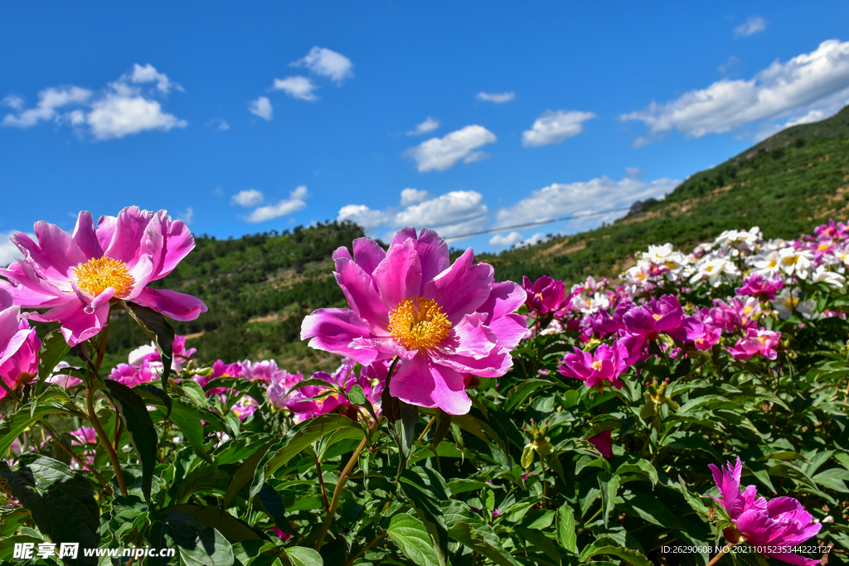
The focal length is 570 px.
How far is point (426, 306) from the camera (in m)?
0.36
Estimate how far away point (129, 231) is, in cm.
35.9
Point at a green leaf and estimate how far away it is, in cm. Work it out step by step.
Position in the image: (136, 428)
Endpoints: (120, 383), (149, 500)
Size in the image = sqrt((149 - 120)^2 + (500 - 383)^2) = 121 px
Real size: about 6.2 cm
Depth = focal length * real size / size in the image = 570 * 6.2 / 121 = 29.2 cm
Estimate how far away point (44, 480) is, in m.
0.32
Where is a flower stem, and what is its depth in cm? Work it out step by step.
Position in the image: (342, 483)
Endpoints: (316, 551), (380, 415)
Size in the image = sqrt((380 - 316)^2 + (551 - 415)^2) = 150 px
Real size: about 8.8 cm
Depth = focal length * real size / size in the image = 570 * 8.8 / 150 = 33.4 cm
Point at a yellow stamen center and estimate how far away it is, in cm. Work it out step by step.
Position in the image: (419, 323)
Endpoints: (389, 321), (450, 326)
Size in the image = sqrt((450 - 389)^2 + (326 - 321)^2) = 61 px
Real size: about 3.7 cm
Depth = focal length * real size / size in the image = 570 * 3.7 / 61 = 34.6 cm
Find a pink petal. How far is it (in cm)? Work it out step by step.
Position in the image: (429, 386)
Endpoints: (395, 374), (470, 400)
Size in the image = sqrt((470 - 395)^2 + (400 - 374)^2) = 79 px
Real size: about 4.4 cm
Depth = focal length * real size / size in the image = 570 * 4.4 / 79 = 31.7 cm
